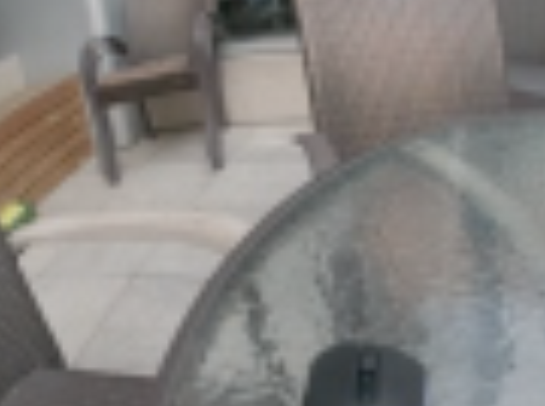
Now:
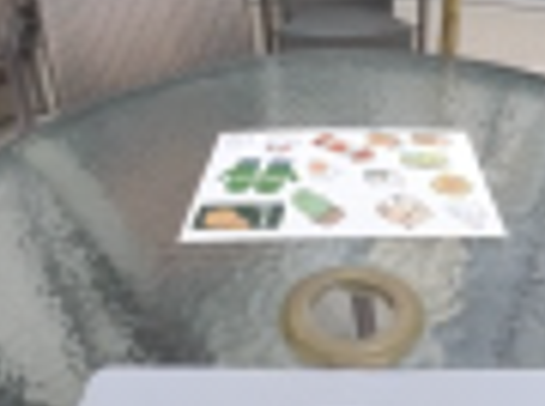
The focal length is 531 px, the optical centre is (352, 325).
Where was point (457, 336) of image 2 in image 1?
out of view
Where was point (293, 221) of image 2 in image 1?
out of view
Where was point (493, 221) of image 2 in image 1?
out of view
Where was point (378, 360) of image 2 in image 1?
out of view
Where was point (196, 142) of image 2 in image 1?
out of view
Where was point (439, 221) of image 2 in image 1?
out of view
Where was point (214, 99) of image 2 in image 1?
out of view
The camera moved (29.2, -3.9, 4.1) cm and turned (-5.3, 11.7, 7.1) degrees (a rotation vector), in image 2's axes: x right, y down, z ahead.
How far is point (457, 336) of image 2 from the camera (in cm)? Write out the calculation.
Match in image 1: out of view, so can't triangulate
Depth: about 27.9 cm
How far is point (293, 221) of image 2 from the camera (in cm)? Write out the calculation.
Match in image 1: out of view, so can't triangulate
Depth: about 34.8 cm
